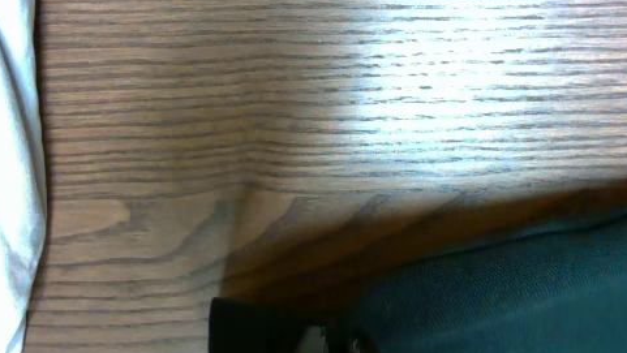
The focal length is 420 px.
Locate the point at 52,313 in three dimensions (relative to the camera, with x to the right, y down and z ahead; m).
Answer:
(-0.110, 0.058, 0.182)

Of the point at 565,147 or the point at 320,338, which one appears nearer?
the point at 320,338

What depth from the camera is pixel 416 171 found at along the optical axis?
0.163 m

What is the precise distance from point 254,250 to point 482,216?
93 millimetres

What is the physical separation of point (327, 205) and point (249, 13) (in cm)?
7.6

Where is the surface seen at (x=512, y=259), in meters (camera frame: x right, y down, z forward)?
(0.080, 0.033, 0.163)

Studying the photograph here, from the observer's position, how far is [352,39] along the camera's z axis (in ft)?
0.510

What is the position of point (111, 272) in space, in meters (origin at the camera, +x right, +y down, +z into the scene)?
(-0.083, 0.040, 0.177)

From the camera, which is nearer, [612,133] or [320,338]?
[320,338]

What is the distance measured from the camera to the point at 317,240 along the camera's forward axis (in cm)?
17.0

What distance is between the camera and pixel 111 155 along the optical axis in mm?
168

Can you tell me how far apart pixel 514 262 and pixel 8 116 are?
0.626ft

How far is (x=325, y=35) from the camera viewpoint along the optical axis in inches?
6.14

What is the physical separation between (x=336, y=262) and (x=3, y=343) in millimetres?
134

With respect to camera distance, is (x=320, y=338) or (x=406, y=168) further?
(x=406, y=168)

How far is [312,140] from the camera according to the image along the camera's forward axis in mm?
163

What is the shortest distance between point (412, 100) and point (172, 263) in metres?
0.115

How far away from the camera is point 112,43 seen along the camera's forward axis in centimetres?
16.1

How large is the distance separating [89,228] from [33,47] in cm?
6.9

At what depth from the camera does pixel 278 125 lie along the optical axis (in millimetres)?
163

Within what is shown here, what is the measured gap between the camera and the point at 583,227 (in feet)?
0.530
